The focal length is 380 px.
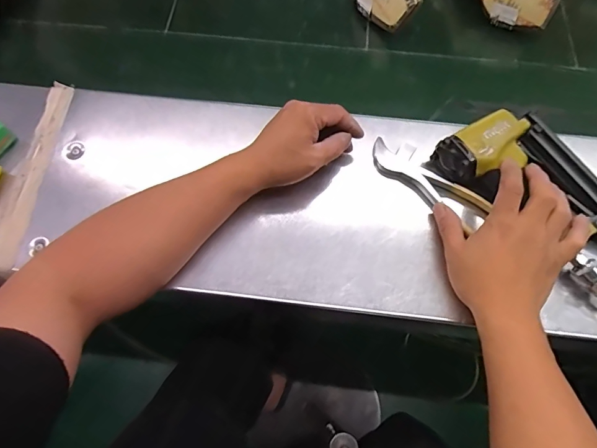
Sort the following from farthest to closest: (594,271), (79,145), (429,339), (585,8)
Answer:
1. (429,339)
2. (585,8)
3. (79,145)
4. (594,271)

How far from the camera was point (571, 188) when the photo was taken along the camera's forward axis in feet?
1.468

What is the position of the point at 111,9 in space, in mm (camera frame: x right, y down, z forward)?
(-492, -563, 977)

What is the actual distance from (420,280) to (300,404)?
2.427ft

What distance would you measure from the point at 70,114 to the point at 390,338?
905 mm

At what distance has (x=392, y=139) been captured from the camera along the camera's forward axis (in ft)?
1.575

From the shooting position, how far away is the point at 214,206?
1.256 feet

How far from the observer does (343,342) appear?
1.011m

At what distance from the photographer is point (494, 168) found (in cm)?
43.2

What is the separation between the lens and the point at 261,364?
0.579 meters

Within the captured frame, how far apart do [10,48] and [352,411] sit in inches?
43.14

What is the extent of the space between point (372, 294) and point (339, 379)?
706mm

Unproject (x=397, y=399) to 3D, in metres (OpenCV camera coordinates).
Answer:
(0.265, 0.473, 1.053)

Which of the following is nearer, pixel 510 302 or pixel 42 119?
pixel 510 302

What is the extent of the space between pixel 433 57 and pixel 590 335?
413 millimetres

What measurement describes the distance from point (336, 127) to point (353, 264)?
150 mm

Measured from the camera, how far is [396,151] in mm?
469

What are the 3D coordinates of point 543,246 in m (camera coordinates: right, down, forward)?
(0.238, 0.022, 0.389)

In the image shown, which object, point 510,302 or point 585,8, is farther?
point 585,8

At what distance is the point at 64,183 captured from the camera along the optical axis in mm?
440

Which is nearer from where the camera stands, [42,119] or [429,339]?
[42,119]

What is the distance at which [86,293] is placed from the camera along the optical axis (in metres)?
0.327

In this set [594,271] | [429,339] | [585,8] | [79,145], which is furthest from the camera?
[429,339]
